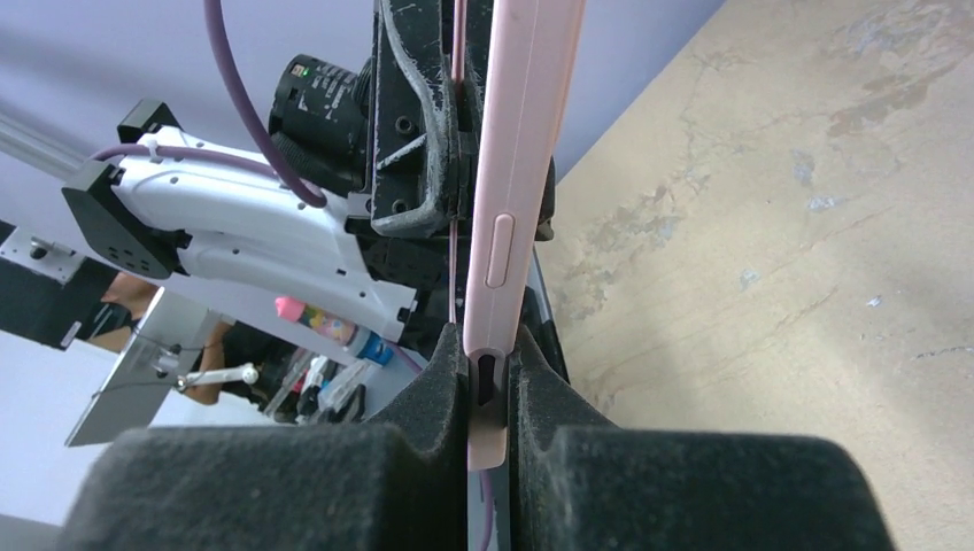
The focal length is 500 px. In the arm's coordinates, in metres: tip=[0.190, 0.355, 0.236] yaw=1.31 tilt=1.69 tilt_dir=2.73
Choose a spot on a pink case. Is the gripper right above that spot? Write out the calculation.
Pink case: pixel (535, 25)
Where the gripper would land: (853, 535)
Gap right in the image ≈ 0.076 m, after correcting for the viewing angle (in raw pixels, the point is left of the landing spot)
Gap up in the image ≈ -0.032 m, after correcting for the viewing angle (in raw pixels, the point is above the landing spot)
Image right, in the arm's axes = (cos(yaw), sin(yaw)) = (cos(1.31), sin(1.31)) = (0.258, 0.966)
Image up, in the arm's axes = (-sin(yaw), cos(yaw)) = (-0.966, 0.258)
Move = gap right * image right + gap up * image up = 0.076 * (0.258, 0.966) + (-0.032) * (-0.966, 0.258) = (0.051, 0.065) m
Goal = tip + move = (0.190, 0.355) + (0.051, 0.065) = (0.241, 0.420) m
Length of the move = sqrt(0.051^2 + 0.065^2) = 0.083 m
Lined up (within 0.02 m)? 0.083 >= 0.02, so no
